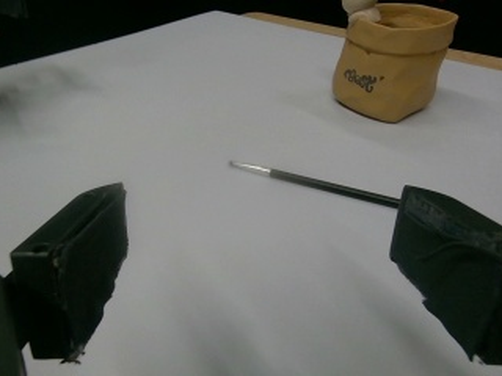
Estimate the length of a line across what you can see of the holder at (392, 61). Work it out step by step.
Actual size ~ 7.6 cm
Edge pixels: (344, 44), (437, 73)
Size in pixels = sqrt((437 - 344)**2 + (73 - 44)**2) = 97 px
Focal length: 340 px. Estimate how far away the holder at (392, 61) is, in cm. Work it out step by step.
Depth = focal length * actual size / size in pixels = 340 * 7.6 / 97 = 26.6 cm
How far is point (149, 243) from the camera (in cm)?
20.9
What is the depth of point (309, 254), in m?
0.19
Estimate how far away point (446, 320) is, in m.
0.08
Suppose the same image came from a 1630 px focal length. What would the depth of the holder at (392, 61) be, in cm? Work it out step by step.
Depth = focal length * actual size / size in pixels = 1630 * 7.6 / 97 = 127.7 cm
